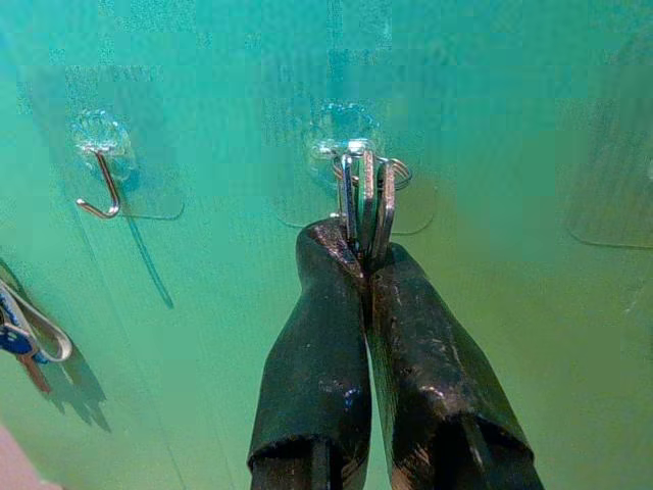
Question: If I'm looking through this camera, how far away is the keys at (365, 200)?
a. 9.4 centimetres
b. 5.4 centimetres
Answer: a. 9.4 centimetres

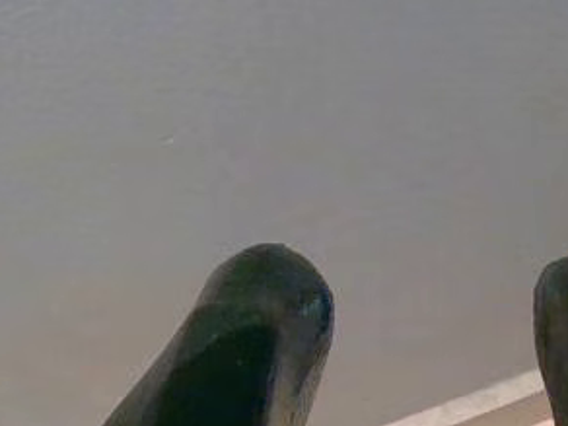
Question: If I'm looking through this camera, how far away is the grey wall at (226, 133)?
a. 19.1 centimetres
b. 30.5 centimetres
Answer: b. 30.5 centimetres

